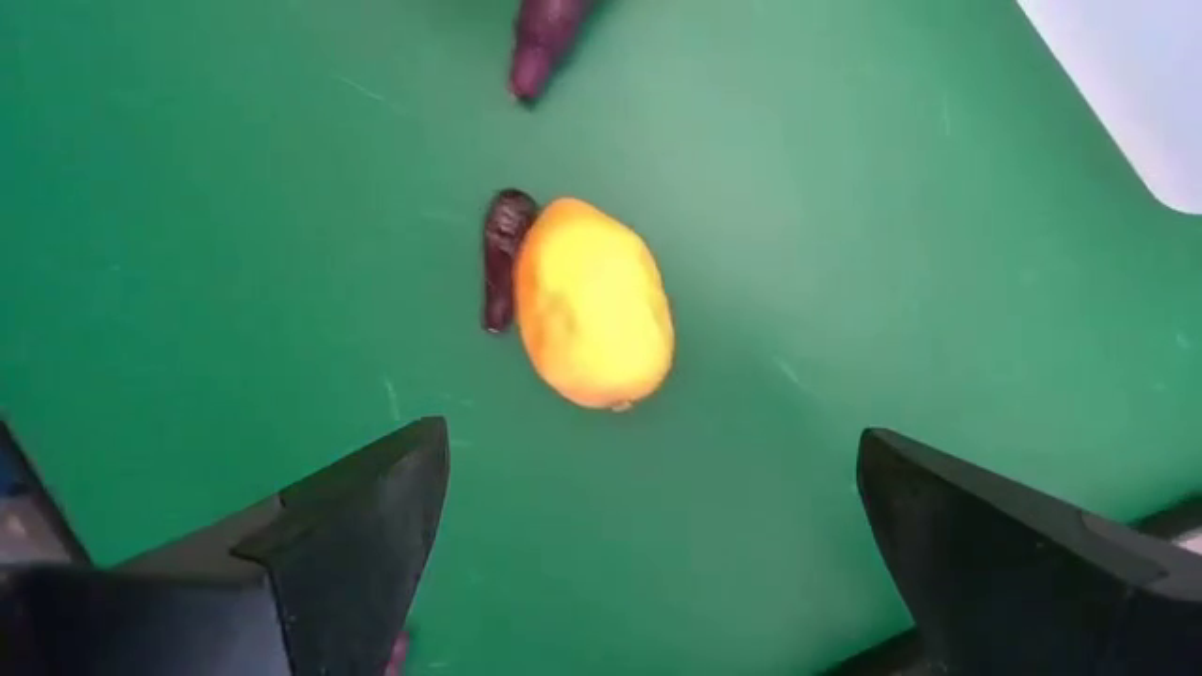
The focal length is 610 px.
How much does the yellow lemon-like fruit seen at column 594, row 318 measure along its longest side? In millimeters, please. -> 78 millimeters
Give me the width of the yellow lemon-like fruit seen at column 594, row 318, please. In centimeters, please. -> 5.2 centimeters
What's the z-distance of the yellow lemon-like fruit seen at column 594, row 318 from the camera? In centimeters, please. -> 20.3 centimeters
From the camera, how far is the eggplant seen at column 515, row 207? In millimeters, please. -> 242 millimeters
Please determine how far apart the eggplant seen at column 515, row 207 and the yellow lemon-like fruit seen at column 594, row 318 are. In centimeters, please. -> 6.8 centimeters
